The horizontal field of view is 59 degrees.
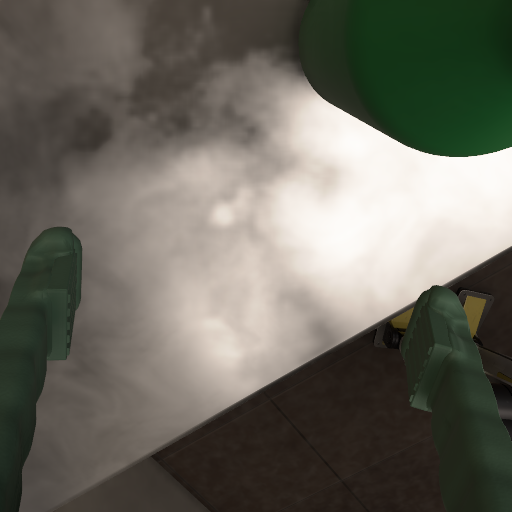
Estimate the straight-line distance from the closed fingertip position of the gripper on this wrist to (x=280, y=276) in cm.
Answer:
11.3

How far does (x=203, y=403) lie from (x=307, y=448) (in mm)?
1355

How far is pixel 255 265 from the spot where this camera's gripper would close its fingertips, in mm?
109

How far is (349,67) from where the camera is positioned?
0.12 meters

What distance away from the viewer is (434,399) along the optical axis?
0.14 meters

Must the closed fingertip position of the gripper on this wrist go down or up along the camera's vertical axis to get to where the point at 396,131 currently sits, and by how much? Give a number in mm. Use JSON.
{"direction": "up", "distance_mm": 48}

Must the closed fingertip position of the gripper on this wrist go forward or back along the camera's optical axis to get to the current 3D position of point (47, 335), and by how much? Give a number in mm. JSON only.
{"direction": "back", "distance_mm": 43}

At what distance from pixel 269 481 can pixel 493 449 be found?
168.1 cm

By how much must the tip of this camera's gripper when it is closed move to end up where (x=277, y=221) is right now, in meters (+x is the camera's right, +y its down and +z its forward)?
(0.015, -0.035, 0.097)

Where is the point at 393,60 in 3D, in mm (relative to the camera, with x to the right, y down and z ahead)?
(32, -45, 105)

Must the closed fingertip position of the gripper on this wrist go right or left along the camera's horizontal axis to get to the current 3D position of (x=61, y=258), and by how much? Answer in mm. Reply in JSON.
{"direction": "left", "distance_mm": 61}

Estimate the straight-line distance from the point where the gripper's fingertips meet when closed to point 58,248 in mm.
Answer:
70

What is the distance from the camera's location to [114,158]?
257 mm

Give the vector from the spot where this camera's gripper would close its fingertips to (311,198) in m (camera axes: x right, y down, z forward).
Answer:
(0.035, -0.048, 0.092)

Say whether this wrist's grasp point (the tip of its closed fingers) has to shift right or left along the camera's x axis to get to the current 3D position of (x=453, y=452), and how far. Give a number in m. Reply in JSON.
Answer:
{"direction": "right", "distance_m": 0.051}

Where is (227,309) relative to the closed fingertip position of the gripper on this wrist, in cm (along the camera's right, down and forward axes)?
(-1.6, 2.0, 12.1)

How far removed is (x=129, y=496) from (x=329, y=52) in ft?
4.97

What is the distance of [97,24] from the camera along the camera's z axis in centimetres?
23.0

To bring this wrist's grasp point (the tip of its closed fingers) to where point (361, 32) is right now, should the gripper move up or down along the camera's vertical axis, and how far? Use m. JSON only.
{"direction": "up", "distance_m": 0.068}

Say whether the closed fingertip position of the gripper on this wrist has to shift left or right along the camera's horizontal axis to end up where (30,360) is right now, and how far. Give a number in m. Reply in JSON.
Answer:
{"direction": "left", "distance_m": 0.050}
